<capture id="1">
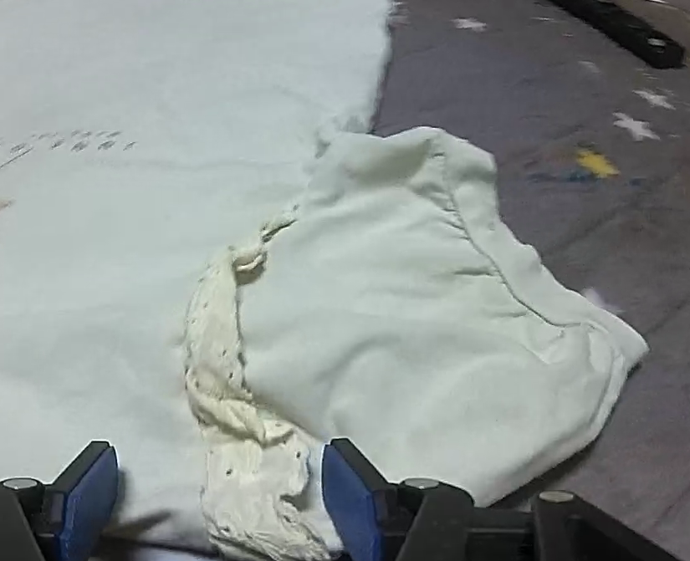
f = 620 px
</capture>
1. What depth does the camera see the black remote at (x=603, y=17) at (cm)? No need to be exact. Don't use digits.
Forty-two centimetres
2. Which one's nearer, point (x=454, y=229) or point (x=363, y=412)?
Point (x=363, y=412)
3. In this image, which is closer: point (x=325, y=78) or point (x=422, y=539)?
Point (x=422, y=539)
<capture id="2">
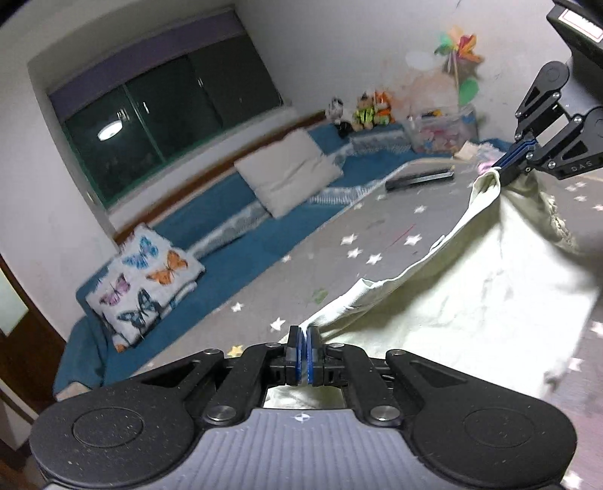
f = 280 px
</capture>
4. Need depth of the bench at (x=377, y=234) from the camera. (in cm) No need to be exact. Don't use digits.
Forty-seven centimetres
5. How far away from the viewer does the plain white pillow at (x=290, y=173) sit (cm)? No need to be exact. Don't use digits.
One hundred seventy-eight centimetres
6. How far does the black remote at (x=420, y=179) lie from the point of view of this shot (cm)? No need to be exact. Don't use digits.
Fifty-five centimetres
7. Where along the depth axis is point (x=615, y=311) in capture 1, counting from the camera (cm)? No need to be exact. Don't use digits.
Twenty-two centimetres
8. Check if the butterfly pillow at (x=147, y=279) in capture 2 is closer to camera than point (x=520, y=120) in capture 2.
Nope
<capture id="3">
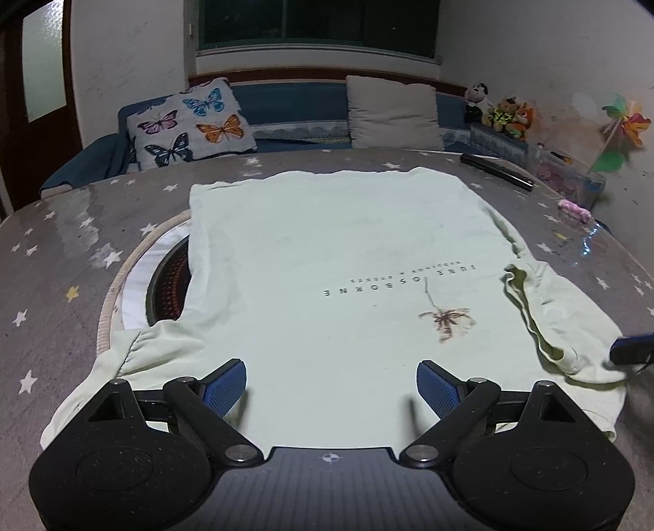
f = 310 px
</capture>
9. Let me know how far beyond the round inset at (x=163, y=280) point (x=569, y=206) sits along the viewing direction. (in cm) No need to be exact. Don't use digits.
Eighteen centimetres
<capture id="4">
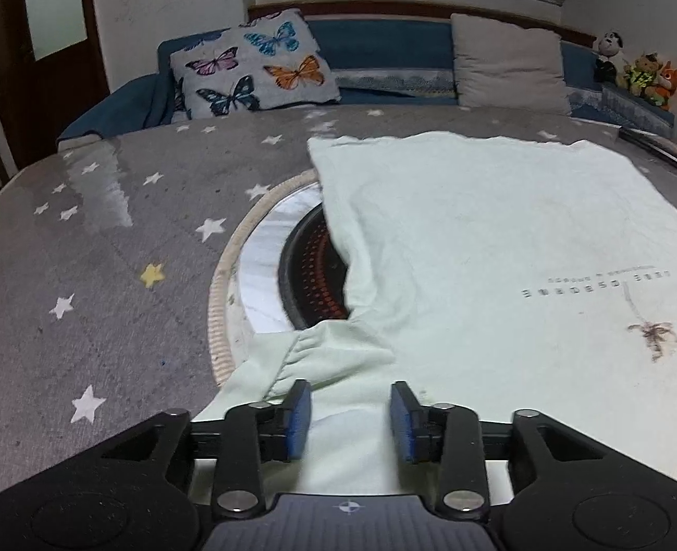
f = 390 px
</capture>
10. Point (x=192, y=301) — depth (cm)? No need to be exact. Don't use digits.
Twenty-three centimetres
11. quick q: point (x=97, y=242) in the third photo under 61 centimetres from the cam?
Yep
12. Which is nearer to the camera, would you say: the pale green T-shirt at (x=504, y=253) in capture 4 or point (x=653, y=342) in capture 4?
Point (x=653, y=342) in capture 4
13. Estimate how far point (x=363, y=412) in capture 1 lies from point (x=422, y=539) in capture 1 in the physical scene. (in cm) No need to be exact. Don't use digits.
Eight centimetres
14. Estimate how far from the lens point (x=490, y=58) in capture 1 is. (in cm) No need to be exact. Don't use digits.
Thirty-seven centimetres
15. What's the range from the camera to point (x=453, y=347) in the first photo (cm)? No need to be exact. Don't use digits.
Seventeen centimetres
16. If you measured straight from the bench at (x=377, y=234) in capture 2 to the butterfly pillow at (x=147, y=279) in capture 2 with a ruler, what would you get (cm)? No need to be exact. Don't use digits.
One hundred thirty-one centimetres
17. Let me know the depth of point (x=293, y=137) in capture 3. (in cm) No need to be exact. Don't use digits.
One hundred seventy-three centimetres
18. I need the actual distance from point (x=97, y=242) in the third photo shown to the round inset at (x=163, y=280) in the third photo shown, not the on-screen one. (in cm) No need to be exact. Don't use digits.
Fourteen centimetres
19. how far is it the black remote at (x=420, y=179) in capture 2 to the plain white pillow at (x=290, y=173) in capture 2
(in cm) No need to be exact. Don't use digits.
One hundred thirty-four centimetres
